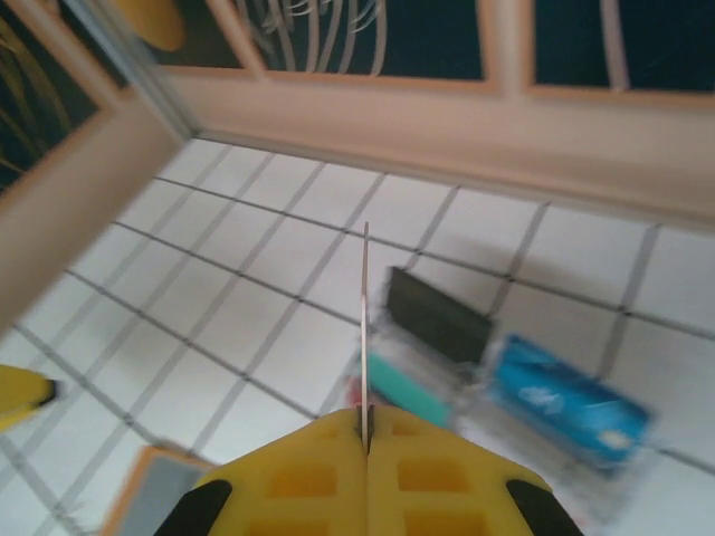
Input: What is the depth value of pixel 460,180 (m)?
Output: Its depth is about 0.510m.
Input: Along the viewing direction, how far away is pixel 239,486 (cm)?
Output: That's 6.2cm.
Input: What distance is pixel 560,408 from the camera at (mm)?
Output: Approximately 258mm.
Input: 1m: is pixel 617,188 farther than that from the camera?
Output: no
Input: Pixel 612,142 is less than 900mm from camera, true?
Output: yes
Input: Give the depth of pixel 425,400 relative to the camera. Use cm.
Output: 31.1cm.
